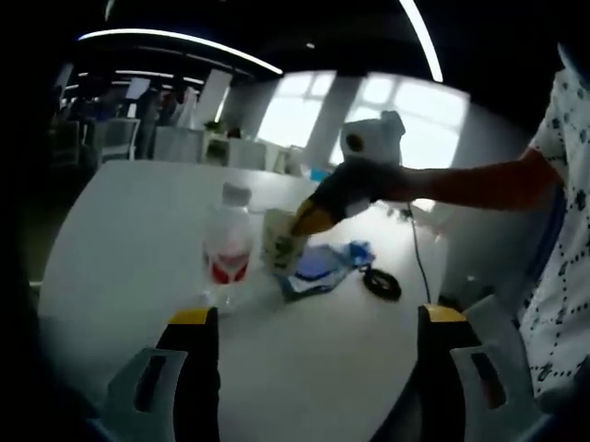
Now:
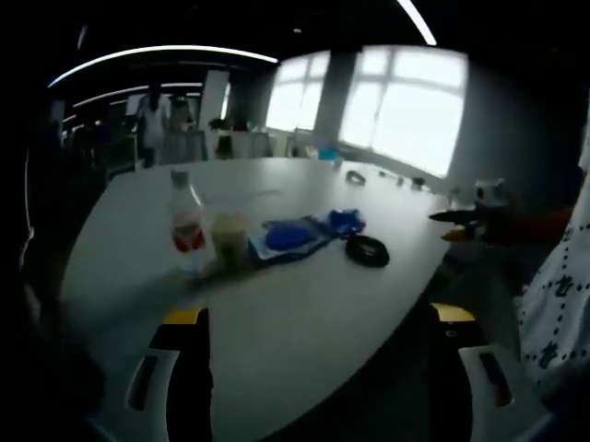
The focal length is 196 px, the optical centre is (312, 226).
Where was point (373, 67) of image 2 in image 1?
[376, 95]
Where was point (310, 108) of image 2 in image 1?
[305, 125]
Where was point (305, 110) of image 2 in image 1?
[300, 127]
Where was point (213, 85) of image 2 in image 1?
[213, 85]
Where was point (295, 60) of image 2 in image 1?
[299, 74]
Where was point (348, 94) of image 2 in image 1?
[346, 118]
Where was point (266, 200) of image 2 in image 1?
hidden
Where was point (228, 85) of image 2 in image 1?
[227, 88]
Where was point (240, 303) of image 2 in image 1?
[283, 342]
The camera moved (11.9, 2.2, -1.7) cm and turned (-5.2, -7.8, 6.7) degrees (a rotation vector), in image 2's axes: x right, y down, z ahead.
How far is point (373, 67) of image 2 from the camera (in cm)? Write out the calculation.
In image 1: (376, 95)
Lens distortion: too large to triangulate
Depth by eye ≈ 210.7 cm
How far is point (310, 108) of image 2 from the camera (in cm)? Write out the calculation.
In image 1: (305, 125)
Lens distortion: too large to triangulate
Depth by eye ≈ 310.8 cm
